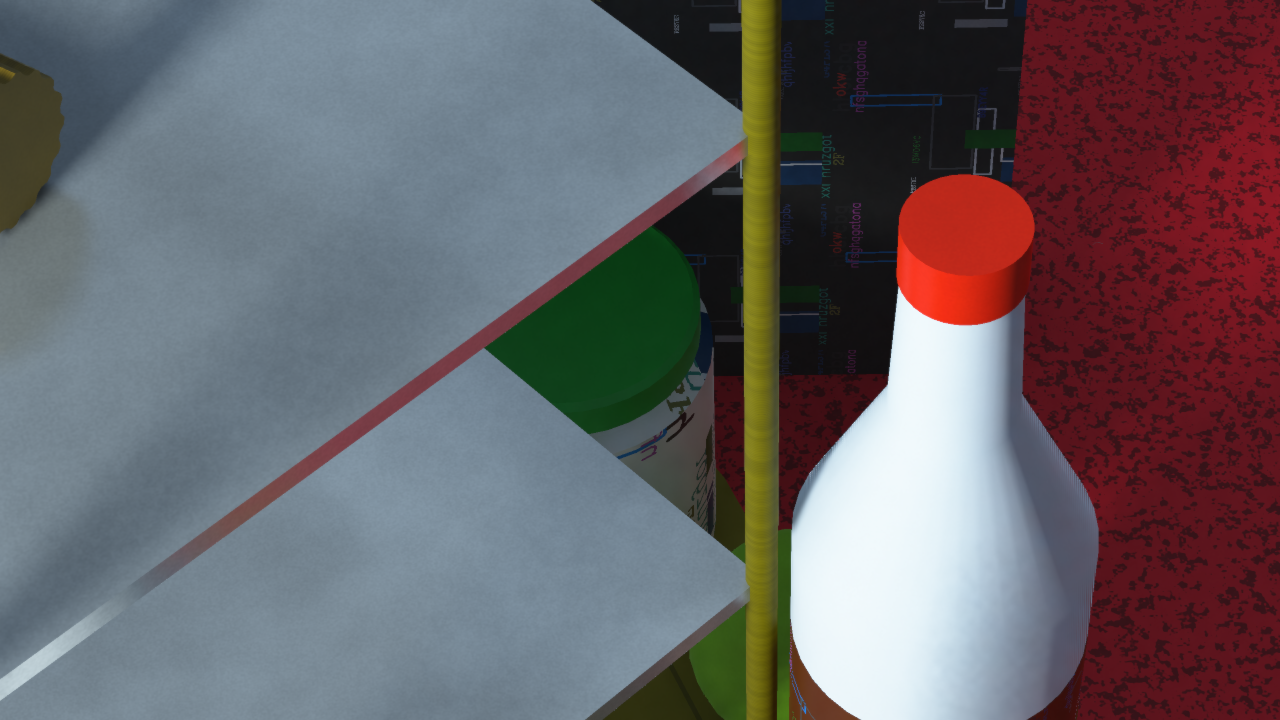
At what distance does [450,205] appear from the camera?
709mm

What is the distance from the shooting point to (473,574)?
85.2cm

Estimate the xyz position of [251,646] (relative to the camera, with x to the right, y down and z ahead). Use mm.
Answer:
(-97, 71, 840)

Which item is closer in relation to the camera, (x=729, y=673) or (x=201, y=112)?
(x=201, y=112)

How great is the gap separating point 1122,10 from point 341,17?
527 millimetres

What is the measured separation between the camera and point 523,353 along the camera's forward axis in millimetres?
975

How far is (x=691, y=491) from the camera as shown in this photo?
3.343 ft

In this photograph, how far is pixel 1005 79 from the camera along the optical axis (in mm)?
1001

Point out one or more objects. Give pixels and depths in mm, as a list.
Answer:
- bottle (946,501): 795 mm

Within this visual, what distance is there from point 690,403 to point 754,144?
0.273 metres

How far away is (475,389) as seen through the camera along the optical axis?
890 millimetres

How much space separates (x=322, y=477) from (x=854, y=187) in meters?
0.237

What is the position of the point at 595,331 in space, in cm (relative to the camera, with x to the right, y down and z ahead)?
(-1.3, -0.8, 97.9)

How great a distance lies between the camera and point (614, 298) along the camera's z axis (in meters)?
0.987

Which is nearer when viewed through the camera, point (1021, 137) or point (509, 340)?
point (509, 340)

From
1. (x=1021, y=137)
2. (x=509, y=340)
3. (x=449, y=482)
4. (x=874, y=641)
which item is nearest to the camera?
(x=874, y=641)

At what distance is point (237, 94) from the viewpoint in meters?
0.731

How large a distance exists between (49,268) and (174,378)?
0.041m
